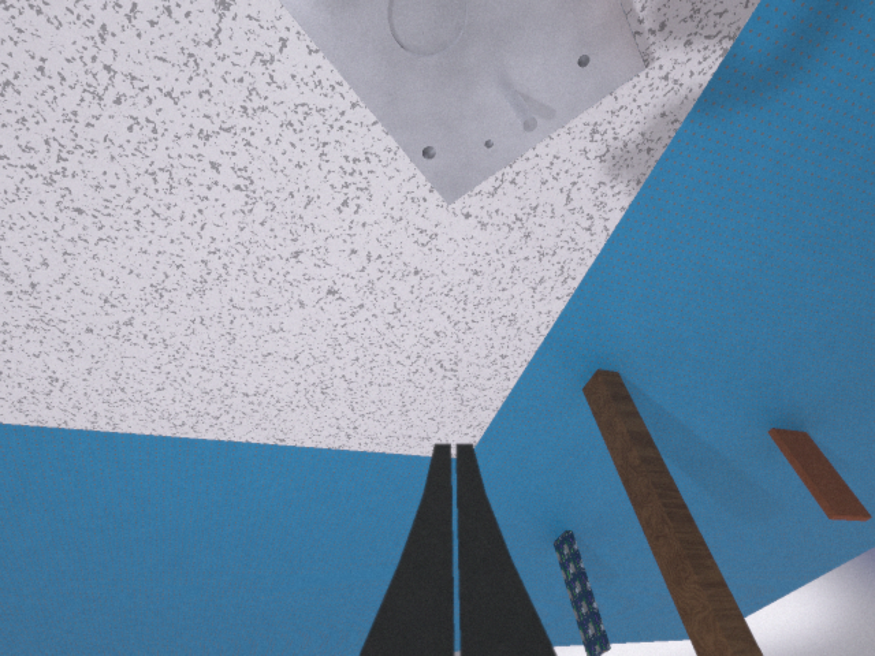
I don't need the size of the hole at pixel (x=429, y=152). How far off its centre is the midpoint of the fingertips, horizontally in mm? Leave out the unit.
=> 53
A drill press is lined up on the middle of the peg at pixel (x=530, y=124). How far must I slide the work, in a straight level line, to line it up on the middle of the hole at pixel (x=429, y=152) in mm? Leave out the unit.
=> 52
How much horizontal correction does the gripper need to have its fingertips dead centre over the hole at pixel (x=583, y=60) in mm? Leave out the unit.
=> 103
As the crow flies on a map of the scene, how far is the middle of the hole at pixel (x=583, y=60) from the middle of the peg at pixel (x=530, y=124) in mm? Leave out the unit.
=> 39
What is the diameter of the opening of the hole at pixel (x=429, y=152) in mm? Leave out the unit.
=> 8
